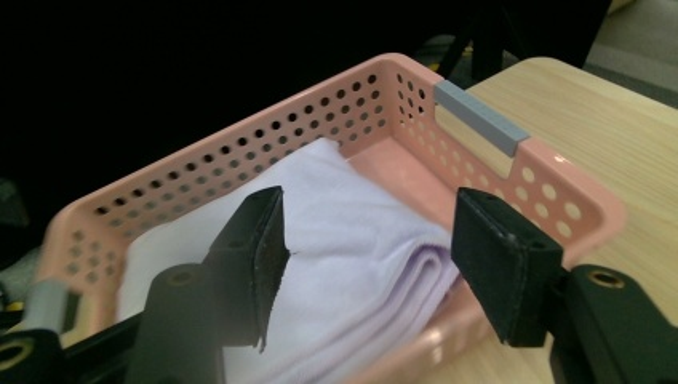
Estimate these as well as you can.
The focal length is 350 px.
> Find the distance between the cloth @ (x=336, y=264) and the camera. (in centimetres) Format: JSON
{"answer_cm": 21.9}
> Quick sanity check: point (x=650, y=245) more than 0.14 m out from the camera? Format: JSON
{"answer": true}
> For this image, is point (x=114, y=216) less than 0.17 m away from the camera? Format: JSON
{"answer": false}
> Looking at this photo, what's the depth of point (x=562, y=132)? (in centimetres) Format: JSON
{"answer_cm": 30.0}
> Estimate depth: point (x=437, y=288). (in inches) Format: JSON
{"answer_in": 8.1}
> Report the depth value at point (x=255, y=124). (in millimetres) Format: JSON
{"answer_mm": 277}
